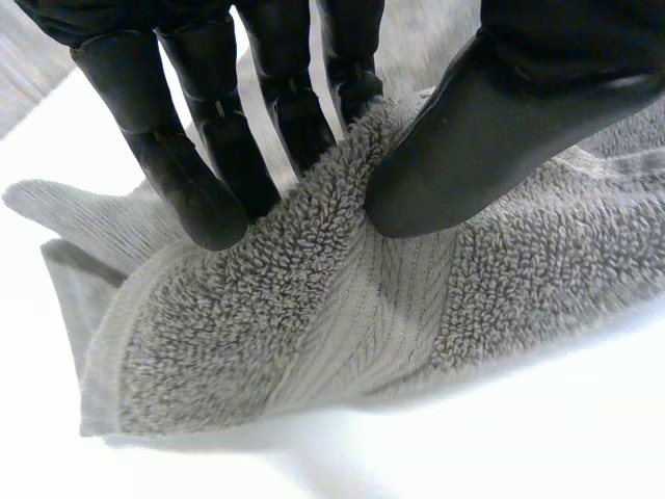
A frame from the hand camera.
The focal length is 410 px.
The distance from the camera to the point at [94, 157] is 41.9 centimeters.
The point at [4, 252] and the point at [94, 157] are 12.2 centimeters apart.
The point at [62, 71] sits 56.0 centimeters from the camera.
